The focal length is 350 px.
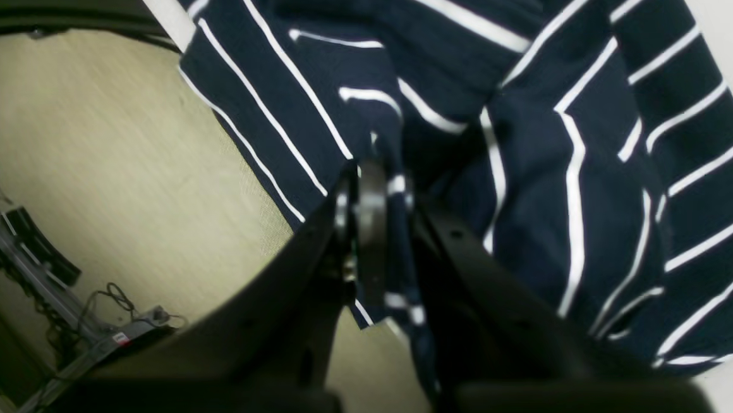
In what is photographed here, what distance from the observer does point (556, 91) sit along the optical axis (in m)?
0.131

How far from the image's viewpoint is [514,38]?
0.126 meters

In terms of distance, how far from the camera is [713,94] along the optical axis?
12.9cm

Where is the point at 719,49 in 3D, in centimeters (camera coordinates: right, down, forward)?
(15.7, -7.0, 14.4)

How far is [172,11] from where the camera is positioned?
0.574ft

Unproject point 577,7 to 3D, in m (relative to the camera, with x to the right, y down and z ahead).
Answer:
(0.080, -0.075, 0.125)

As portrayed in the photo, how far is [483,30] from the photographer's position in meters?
0.127

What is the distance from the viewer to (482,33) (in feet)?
0.415

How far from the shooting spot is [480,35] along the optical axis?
127mm

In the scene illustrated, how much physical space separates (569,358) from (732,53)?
186 millimetres

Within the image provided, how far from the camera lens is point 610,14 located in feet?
0.412
